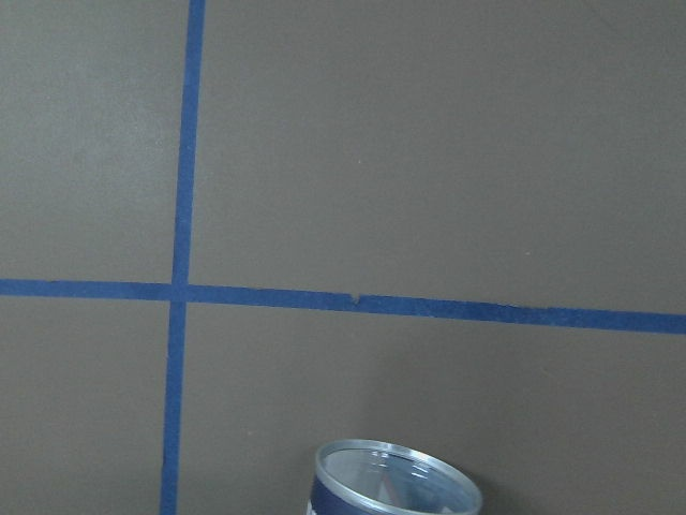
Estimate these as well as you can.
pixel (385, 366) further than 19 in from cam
No
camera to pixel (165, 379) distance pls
11.3 in
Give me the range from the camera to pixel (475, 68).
10.8 in
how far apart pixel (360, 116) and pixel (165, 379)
7.4 in
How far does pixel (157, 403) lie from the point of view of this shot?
11.3 in
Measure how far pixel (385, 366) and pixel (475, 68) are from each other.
6.8 in
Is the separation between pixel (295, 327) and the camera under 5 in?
No
